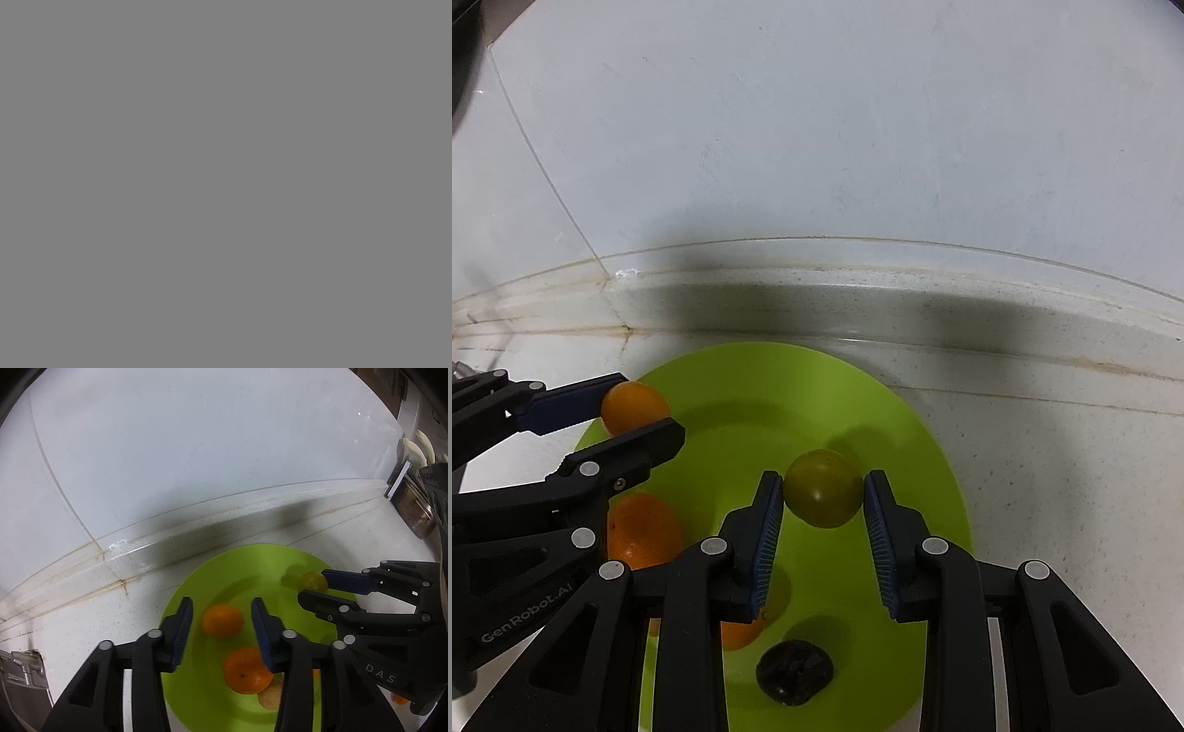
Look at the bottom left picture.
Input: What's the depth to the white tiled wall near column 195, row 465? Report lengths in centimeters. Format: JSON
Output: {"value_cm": 12.7}
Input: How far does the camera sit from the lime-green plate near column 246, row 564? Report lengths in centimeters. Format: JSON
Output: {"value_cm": 17.9}
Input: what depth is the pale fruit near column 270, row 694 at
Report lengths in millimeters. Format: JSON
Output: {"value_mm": 101}
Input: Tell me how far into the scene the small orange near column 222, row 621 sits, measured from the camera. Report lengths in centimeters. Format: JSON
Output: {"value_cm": 13.6}
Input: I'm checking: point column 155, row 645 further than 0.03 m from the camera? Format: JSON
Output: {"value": true}
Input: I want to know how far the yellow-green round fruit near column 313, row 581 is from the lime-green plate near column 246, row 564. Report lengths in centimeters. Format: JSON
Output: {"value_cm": 7.2}
